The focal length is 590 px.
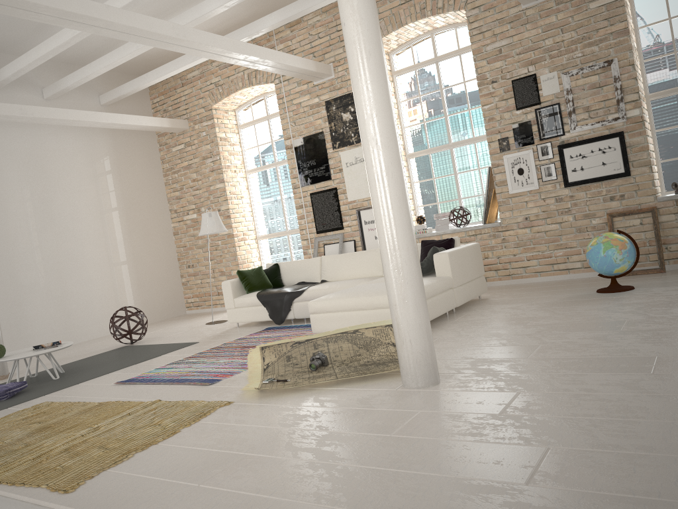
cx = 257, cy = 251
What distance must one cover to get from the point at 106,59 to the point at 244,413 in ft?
21.8

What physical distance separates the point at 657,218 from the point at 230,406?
5679 millimetres

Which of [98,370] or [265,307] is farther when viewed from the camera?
[265,307]

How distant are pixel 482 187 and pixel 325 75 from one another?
2898 mm

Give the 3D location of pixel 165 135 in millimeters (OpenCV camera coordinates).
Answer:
(-1814, -2273, 11585)

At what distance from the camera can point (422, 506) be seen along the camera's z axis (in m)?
2.20

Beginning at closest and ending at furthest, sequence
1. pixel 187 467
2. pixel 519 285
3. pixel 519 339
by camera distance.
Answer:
pixel 187 467, pixel 519 339, pixel 519 285

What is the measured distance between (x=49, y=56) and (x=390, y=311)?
250 inches

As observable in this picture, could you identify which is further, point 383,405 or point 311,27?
point 311,27

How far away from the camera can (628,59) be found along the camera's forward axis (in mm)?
6839

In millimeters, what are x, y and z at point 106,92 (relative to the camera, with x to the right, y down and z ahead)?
(-2706, -2852, 10599)

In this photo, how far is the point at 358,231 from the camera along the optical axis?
9.22 m

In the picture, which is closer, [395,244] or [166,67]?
[395,244]

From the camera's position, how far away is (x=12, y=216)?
9141mm

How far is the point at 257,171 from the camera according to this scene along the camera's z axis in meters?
11.1

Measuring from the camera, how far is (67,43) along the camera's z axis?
7700mm

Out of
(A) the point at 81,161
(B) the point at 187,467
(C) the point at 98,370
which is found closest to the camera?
(B) the point at 187,467

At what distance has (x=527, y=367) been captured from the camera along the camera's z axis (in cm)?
380

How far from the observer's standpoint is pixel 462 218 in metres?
8.22

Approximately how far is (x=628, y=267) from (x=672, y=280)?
60 centimetres

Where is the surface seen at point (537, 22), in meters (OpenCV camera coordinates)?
(3.49, -2.85, 7.37)

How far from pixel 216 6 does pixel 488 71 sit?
3654 mm

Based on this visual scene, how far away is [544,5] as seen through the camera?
7298mm
